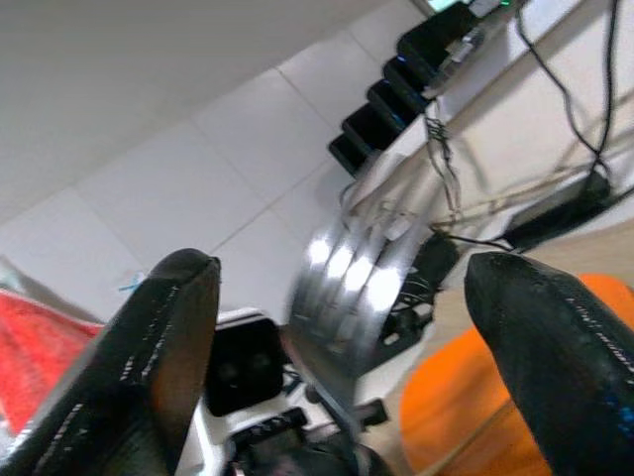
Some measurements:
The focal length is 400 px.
1. depth from camera for point column 28, row 270
Measure in centimetres.
74.1 centimeters
2. Tell me how far into the scene point column 594, row 346 sits, measured from the camera. Measure in centimetres.
6.1 centimeters
3. For this image, is point column 541, row 245 less than 30 centimeters away from the camera?
no
4. Between point column 123, row 129 and point column 174, row 346, what's closest to the camera?
point column 174, row 346
5. What's the camera's distance to point column 31, row 338 (centimetres)?
68.6 centimeters
